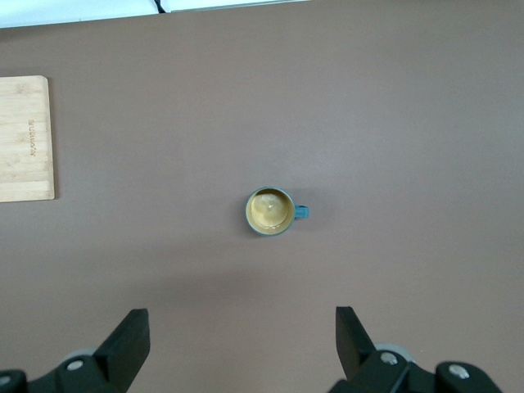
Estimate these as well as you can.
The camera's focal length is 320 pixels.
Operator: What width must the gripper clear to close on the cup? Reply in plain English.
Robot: Roughly 9.2 cm.
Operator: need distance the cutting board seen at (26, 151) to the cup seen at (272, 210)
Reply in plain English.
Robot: roughly 48.8 cm
